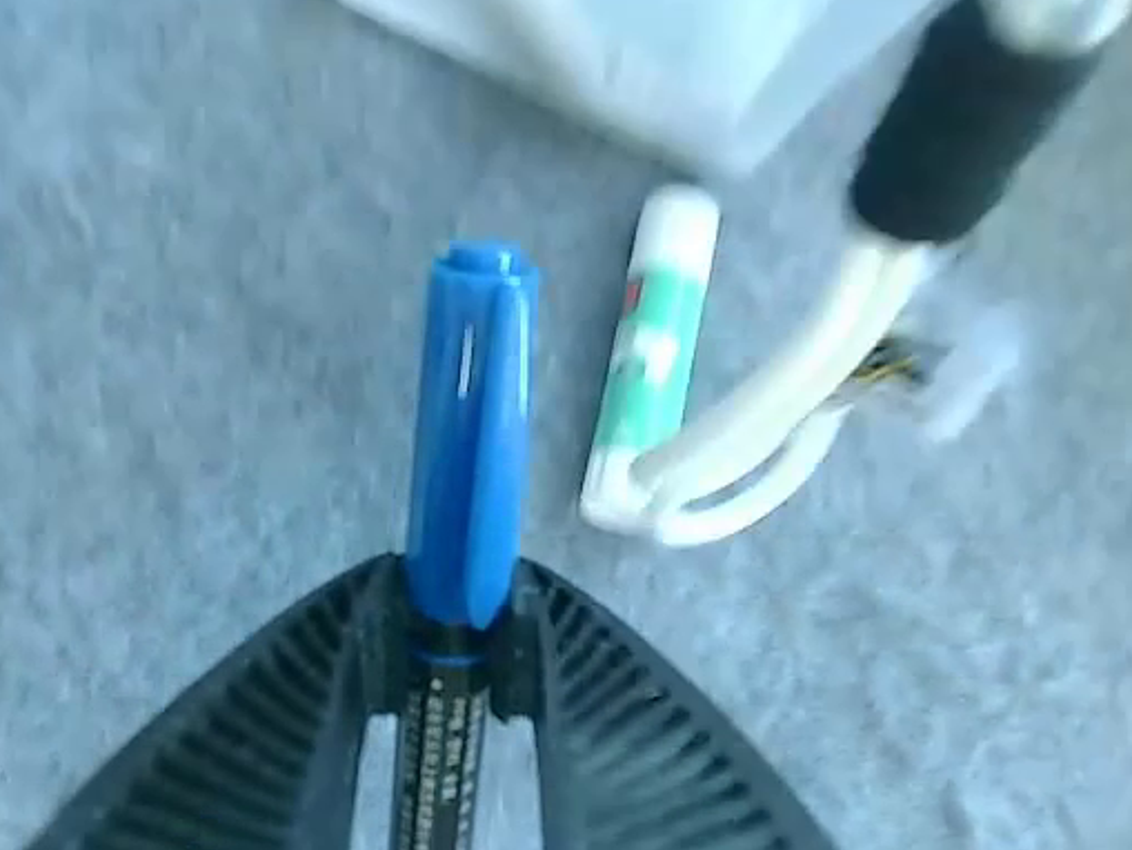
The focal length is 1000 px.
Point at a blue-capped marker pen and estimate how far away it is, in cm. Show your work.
Position in the image: (472, 412)
Opposite edges: (408, 582), (508, 590)
Size in the image = √((508 - 408)² + (590 - 582)²) = 100 px
Physical size ≈ 1.2 cm
Distance from the camera = focal length × physical size / size in the image = 1000 × 1.2 / 100 = 12.0 cm
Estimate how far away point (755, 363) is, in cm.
26.0
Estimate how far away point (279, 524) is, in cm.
22.9
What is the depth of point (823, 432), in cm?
24.7
